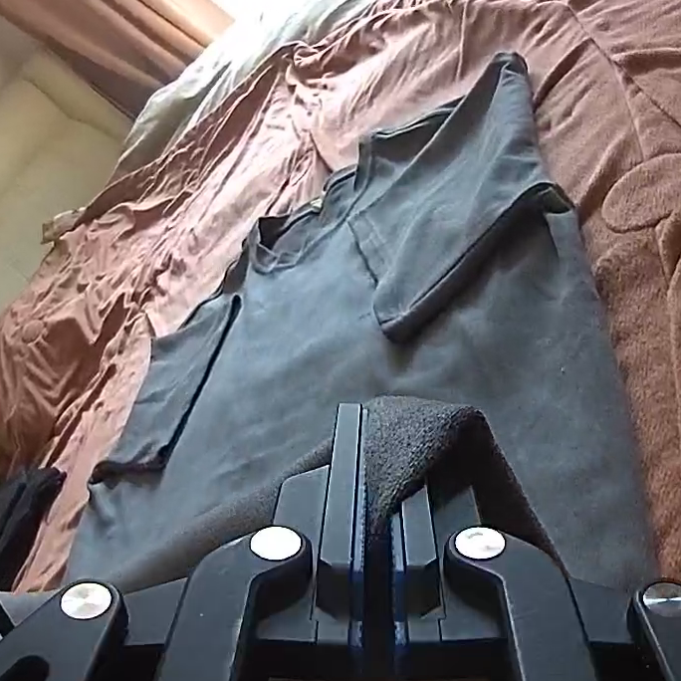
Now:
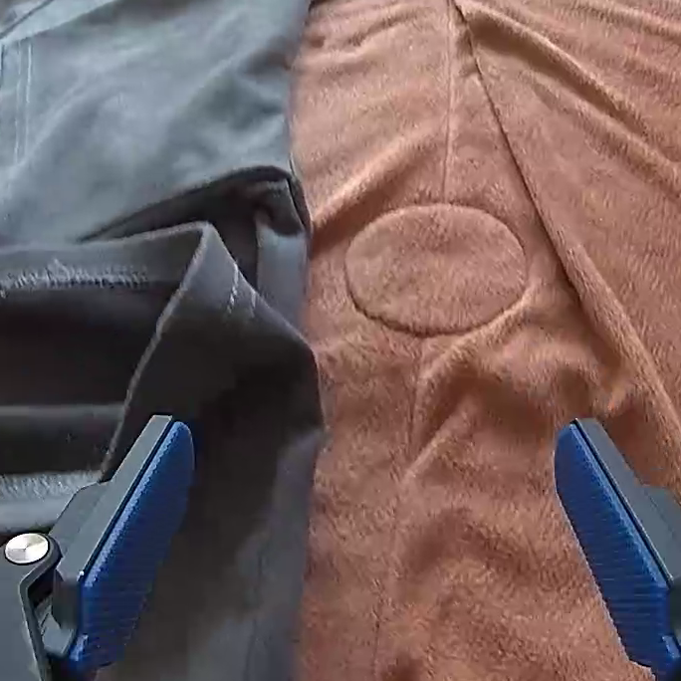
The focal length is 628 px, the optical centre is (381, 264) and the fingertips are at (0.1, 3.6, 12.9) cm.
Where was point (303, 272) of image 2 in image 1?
[579, 229]
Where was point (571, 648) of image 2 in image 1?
out of view
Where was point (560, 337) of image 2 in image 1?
out of view
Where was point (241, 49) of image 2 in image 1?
[501, 144]
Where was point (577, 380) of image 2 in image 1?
out of view
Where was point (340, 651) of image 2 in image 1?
[657, 405]
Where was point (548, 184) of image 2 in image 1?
out of view
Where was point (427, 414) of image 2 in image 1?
[668, 259]
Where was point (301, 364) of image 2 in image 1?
[592, 273]
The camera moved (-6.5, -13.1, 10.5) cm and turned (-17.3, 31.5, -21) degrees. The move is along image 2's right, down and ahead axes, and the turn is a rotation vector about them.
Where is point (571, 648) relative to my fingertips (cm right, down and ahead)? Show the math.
Same point in image 1: out of view, so can't triangulate
Estimated depth ≈ 14.6 cm
Right of the camera ≈ 5.3 cm
Down from the camera ≈ 10.8 cm
Offset = (right, down, depth) − fingertips = (5.3, 10.8, 14.6) − (0.1, 3.6, 12.9) = (5.2, 7.2, 1.7) cm
Would closing now pinch that exact spot? no
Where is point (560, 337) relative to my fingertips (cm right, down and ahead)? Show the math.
Same point in image 1: out of view, so can't triangulate
Estimated depth ≈ 19.7 cm
Right of the camera ≈ 5.8 cm
Down from the camera ≈ 2.4 cm
Offset = (right, down, depth) − fingertips = (5.8, 2.4, 19.7) − (0.1, 3.6, 12.9) = (5.7, -1.2, 6.8) cm
Would closing now pinch that exact spot? no
